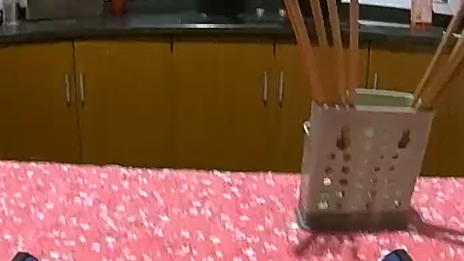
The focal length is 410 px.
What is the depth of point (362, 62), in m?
1.49
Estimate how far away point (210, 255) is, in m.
0.39
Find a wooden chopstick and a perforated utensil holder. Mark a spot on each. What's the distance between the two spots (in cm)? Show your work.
Wooden chopstick: pixel (293, 14), depth: about 32.5 cm
Perforated utensil holder: pixel (363, 155), depth: about 39.8 cm
Gap across the image: about 14.8 cm
Depth gap = 39.8 - 32.5 = 7.3 cm
Straight-line distance = sqrt(gap across the image^2 + depth gap^2) = sqrt(14.8^2 + 7.3^2) = 16.5 cm
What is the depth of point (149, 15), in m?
1.79
